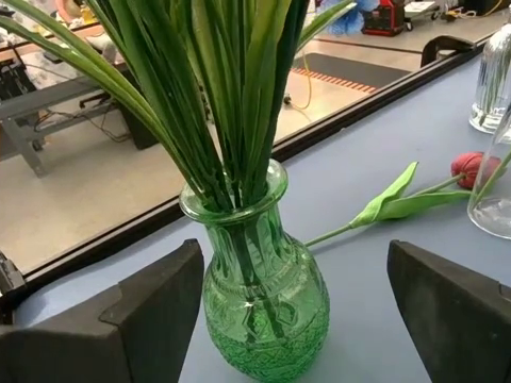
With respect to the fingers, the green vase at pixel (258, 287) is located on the left.
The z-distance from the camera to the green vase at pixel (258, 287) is 163 millimetres.
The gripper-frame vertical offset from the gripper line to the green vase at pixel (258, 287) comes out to 42 millimetres down.
